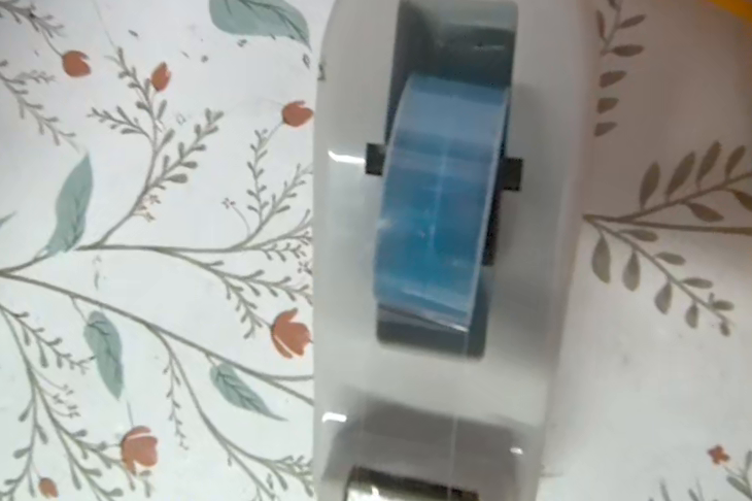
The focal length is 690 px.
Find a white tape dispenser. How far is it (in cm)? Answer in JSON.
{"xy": [452, 124], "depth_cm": 12.1}
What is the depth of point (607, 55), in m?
0.17
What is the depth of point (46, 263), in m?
0.20
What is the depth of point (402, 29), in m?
0.14
